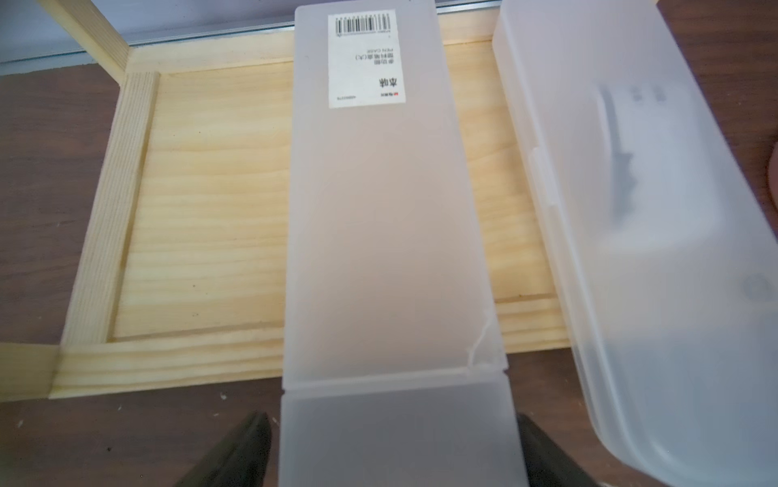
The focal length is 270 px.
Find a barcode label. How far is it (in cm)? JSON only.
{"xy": [363, 24], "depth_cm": 13.2}
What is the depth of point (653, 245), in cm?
10.3
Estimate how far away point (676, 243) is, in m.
0.10
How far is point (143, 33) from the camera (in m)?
0.21
